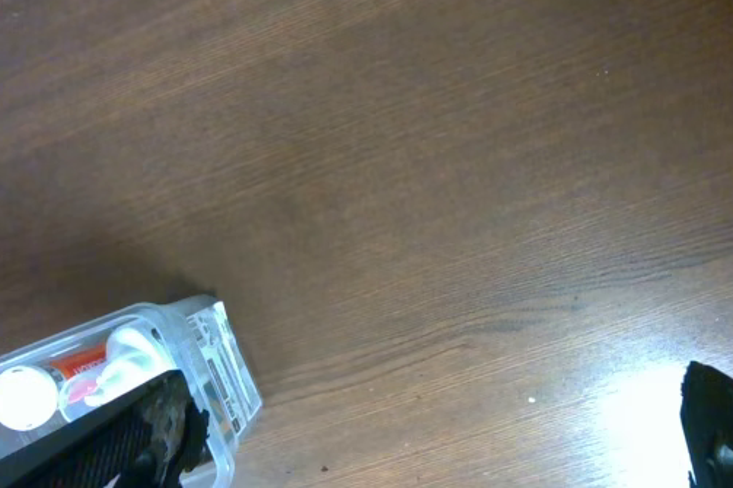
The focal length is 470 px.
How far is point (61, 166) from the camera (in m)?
0.39
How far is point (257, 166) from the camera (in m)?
0.38
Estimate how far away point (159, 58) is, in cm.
38.1
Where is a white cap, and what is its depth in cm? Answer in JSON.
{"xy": [22, 395], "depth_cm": 25.0}
